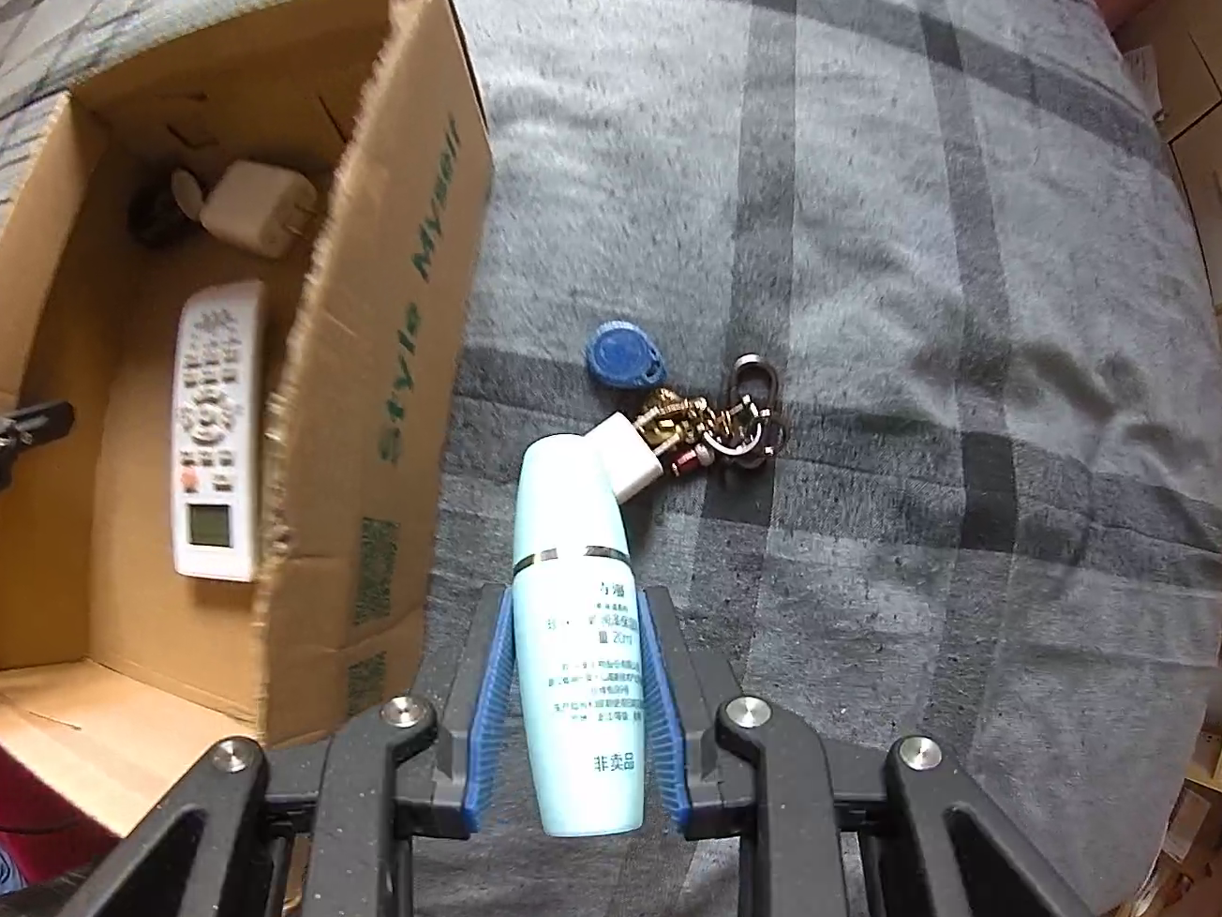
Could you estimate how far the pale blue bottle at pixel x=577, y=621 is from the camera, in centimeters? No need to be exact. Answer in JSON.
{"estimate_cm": 11}
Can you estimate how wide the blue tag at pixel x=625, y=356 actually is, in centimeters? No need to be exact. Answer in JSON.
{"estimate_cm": 3}
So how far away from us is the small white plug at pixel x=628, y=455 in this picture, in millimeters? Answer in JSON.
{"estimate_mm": 209}
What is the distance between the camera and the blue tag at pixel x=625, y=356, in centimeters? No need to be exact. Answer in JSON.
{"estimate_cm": 23}
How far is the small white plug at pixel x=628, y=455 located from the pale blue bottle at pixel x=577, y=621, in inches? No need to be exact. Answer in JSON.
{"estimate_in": 4}
